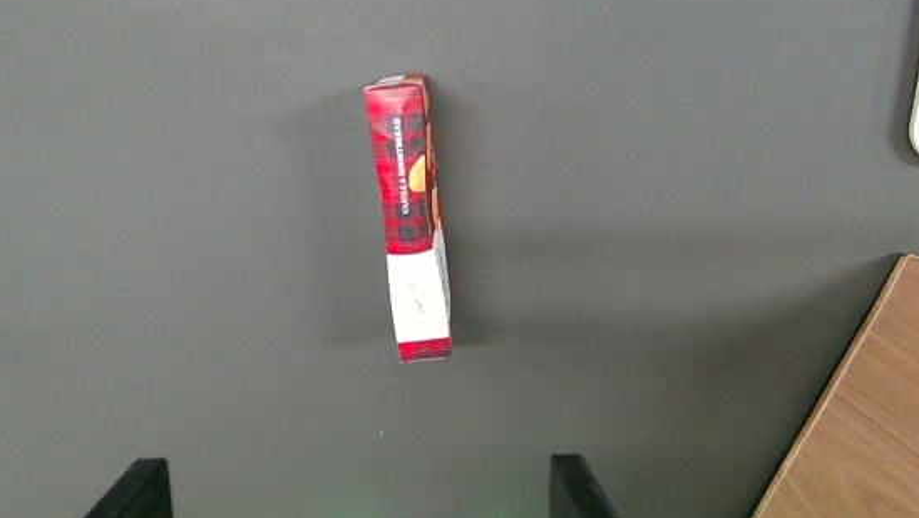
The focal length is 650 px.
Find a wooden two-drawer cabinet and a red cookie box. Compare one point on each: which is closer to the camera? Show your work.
Wooden two-drawer cabinet: pixel (852, 478), depth: about 54.4 cm
Red cookie box: pixel (412, 220), depth: about 47.4 cm
Comparison: 47.4 < 54.4
Answer: red cookie box
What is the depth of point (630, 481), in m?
0.656
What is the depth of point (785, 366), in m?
0.610
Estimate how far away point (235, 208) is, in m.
0.584
